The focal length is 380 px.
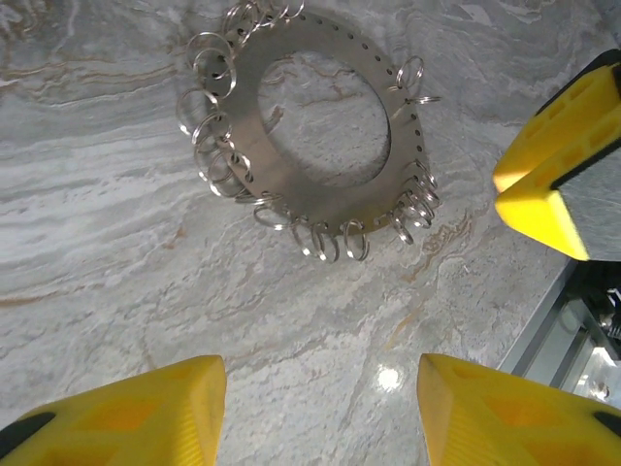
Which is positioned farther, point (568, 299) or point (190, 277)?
point (568, 299)

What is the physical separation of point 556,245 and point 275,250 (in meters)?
0.123

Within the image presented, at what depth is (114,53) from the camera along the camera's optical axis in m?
0.173

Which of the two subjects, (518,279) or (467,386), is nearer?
(467,386)

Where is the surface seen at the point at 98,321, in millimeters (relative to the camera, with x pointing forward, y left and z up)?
(145, 83, -34)

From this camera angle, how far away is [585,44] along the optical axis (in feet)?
1.319

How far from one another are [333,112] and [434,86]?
0.310 feet

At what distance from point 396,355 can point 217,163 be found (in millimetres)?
135

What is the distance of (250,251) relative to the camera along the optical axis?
0.180 m

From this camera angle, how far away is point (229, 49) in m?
0.200

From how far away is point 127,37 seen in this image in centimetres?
17.8

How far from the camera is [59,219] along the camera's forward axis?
14.8cm

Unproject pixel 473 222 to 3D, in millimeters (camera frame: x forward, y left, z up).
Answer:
(254, -106, 7)

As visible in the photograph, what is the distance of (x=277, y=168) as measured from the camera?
195 millimetres

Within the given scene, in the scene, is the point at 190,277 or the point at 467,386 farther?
the point at 190,277

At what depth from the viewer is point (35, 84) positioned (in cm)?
15.5

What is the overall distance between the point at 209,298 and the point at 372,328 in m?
0.086
